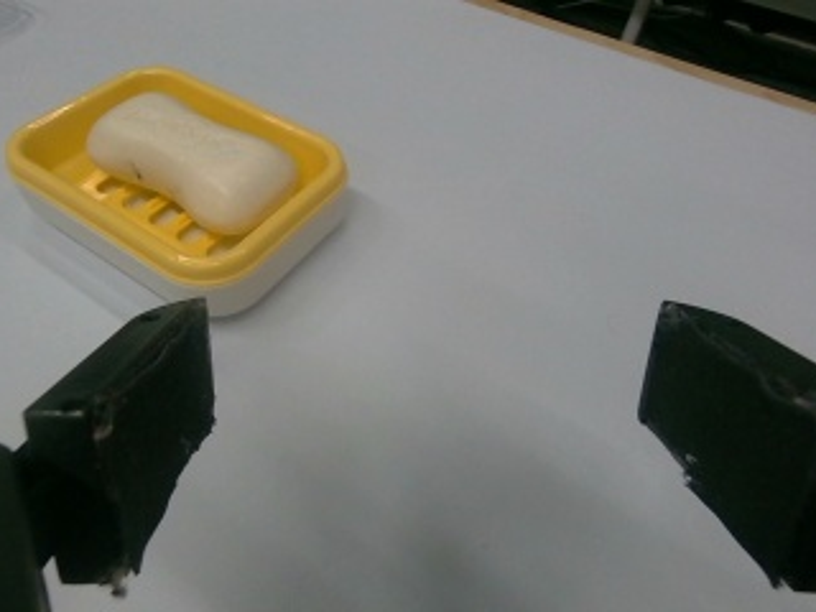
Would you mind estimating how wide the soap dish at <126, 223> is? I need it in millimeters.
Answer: 135 mm.
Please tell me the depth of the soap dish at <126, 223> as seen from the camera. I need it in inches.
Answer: 8.1 in.
